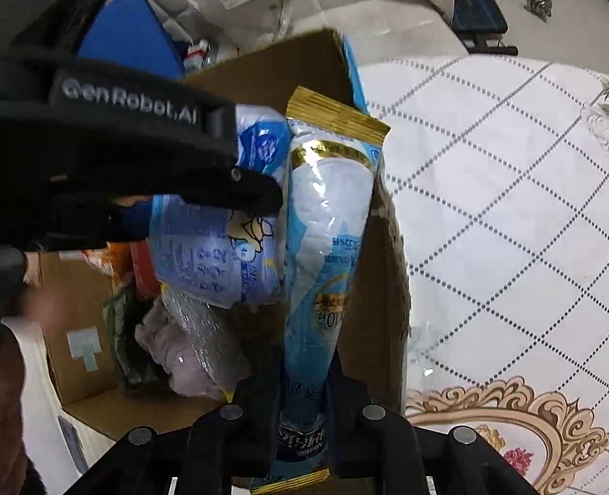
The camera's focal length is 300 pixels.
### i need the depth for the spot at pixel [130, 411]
Looks like 20.9cm.

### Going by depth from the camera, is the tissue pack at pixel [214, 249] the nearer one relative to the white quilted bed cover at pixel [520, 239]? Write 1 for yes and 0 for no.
1

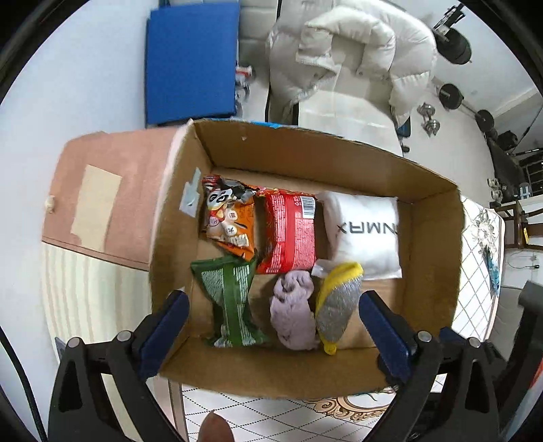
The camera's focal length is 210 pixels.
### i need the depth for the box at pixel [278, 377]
Looks like 17.3cm.

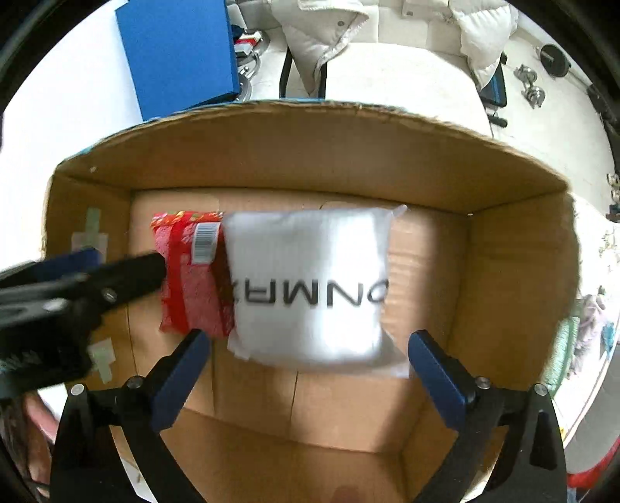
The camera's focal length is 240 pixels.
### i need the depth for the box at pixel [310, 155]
Looks like 9.9cm.

